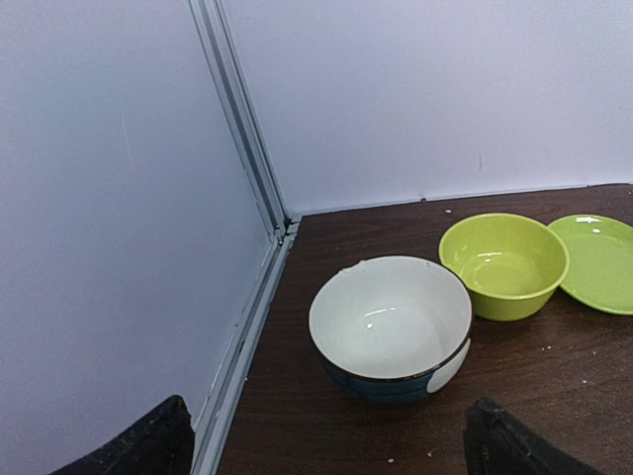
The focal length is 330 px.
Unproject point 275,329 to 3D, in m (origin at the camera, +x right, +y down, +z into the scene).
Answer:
(-0.047, 0.078, 0.312)

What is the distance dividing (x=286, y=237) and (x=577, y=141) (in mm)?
451

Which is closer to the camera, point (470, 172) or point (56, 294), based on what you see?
point (56, 294)

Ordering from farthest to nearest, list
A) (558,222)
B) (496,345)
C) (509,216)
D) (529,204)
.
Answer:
(529,204)
(558,222)
(509,216)
(496,345)

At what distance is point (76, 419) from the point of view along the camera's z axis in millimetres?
152

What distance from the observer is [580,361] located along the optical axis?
198 mm

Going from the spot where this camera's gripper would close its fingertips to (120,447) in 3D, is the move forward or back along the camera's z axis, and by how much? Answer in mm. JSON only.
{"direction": "back", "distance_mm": 34}

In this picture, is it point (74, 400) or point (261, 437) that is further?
point (261, 437)

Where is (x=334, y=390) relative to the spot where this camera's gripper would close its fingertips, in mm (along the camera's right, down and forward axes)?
(7, 58, 150)

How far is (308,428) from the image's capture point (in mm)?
220

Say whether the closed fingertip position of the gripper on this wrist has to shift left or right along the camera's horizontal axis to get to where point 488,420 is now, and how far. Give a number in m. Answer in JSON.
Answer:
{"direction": "right", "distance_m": 0.045}

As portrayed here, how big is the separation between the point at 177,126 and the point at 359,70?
23.5 cm

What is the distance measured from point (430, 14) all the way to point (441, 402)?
416mm

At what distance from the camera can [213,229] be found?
36.2 cm

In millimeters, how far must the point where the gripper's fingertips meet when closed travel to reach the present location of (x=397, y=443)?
139

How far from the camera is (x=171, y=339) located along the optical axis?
0.264 m

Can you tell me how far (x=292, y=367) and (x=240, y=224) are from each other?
222 mm

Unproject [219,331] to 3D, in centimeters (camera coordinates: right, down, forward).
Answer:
(-11.3, 8.9, 33.5)

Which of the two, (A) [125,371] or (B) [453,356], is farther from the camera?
(A) [125,371]

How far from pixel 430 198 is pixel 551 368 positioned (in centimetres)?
31.9

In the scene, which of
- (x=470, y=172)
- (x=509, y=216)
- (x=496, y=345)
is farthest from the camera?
(x=470, y=172)

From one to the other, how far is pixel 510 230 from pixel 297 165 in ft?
1.018

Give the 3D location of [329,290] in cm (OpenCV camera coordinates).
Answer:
(0.4, 3.2, 25.0)

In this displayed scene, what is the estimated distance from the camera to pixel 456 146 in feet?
1.382

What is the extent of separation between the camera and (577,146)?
37.5cm

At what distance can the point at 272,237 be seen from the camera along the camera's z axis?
19.55 inches

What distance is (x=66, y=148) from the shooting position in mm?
177
